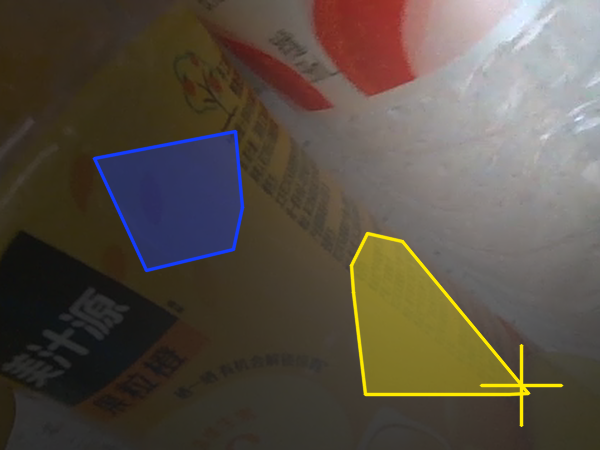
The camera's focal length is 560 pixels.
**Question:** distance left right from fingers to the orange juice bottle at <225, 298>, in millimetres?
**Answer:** It's 5 mm left.

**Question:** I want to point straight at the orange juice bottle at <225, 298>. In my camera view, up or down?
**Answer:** Should be up.

